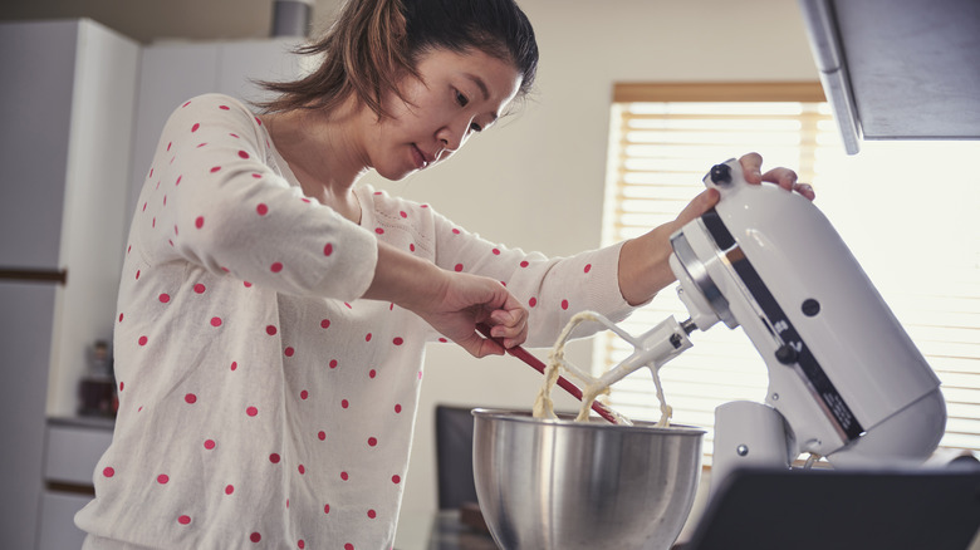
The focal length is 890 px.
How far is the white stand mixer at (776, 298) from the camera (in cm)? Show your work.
Edge pixels: (669, 260), (947, 416)
True size ≈ 26.6 cm
Apparent size = √((947 − 669)² + (416 − 260)²) = 319 px
Distance from the camera = focal length × true size ÷ apparent size = 890 × 26.6 ÷ 319 = 74.2 cm
